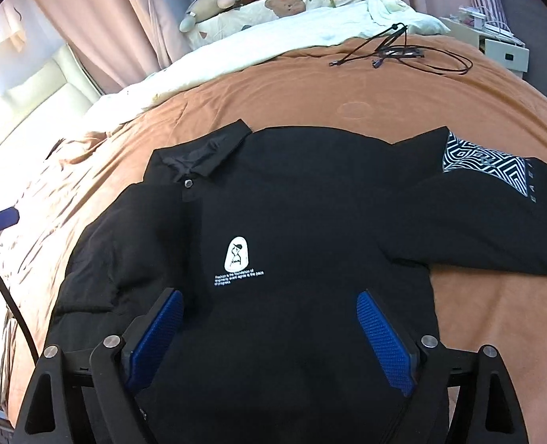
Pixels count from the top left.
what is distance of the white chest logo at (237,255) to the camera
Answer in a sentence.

It's roughly 10.0 in from the lens.

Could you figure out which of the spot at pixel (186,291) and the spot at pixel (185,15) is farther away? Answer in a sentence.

It's the spot at pixel (185,15).

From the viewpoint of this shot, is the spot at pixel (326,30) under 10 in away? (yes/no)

no

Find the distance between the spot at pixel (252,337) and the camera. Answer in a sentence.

I'd say 7.5 in.

